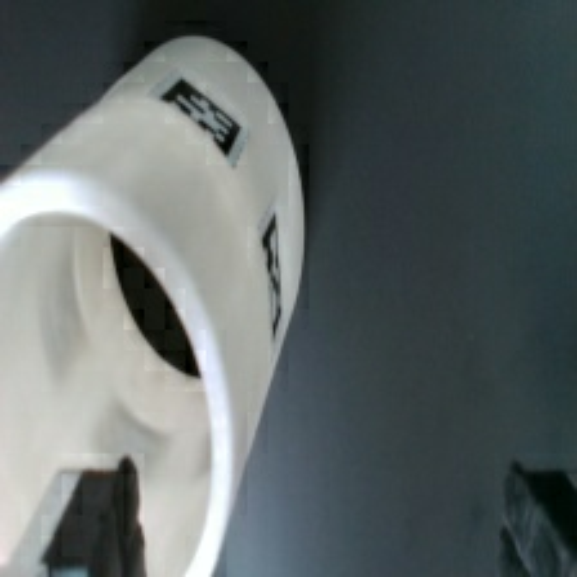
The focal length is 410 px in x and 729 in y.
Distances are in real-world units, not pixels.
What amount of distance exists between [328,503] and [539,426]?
99mm

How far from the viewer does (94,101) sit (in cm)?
17.1

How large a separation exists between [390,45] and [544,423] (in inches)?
4.73

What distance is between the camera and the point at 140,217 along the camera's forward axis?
7.4cm

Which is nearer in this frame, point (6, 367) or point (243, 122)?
point (6, 367)

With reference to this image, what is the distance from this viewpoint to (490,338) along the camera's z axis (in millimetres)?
181

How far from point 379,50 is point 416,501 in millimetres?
119

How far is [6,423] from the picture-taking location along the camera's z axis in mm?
97

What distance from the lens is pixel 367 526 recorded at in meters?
0.200

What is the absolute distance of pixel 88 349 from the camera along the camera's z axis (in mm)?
138

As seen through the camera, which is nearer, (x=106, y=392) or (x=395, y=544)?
(x=106, y=392)

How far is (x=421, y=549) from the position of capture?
20.1 cm

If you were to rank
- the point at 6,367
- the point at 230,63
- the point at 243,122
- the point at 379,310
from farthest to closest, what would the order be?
the point at 379,310, the point at 230,63, the point at 243,122, the point at 6,367

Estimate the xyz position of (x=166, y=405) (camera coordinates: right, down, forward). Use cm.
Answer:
(-5.0, 2.7, 16.2)

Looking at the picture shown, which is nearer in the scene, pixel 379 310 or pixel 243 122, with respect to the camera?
pixel 243 122

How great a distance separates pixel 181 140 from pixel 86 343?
66 millimetres

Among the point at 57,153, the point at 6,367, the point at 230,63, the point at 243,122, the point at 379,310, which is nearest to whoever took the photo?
the point at 57,153

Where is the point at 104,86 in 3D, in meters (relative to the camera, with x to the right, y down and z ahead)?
(-0.078, -0.046, 0.170)

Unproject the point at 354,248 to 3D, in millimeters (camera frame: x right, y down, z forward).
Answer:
(27, -9, 177)

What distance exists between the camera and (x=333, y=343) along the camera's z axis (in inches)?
7.27

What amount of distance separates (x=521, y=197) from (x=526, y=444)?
2.60 inches

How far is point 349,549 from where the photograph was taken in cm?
20.3

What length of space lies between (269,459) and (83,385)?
0.091 m
